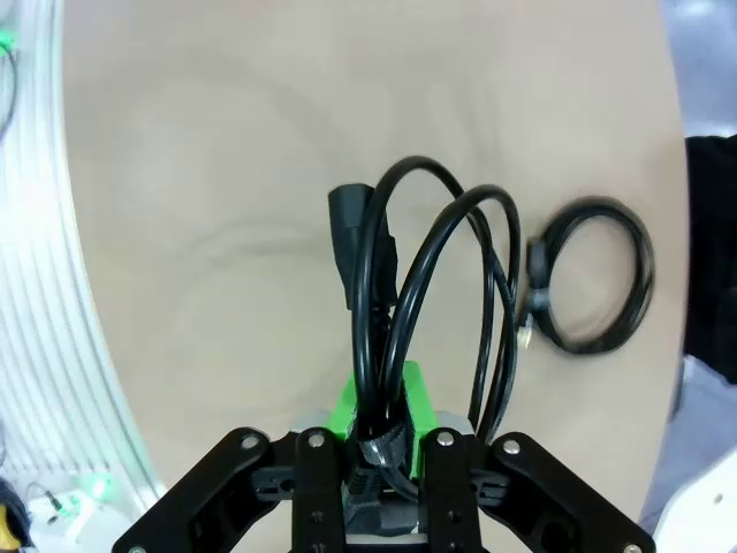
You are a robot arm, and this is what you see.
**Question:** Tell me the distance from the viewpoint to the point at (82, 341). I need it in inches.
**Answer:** 17.1 inches

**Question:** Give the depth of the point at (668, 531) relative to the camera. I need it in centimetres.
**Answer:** 54.4 centimetres

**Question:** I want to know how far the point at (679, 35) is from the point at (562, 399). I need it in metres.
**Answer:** 1.884 metres

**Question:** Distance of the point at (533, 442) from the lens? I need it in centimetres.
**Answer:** 10.1 centimetres

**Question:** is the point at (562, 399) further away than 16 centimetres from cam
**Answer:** yes

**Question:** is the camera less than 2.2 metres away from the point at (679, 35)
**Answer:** yes

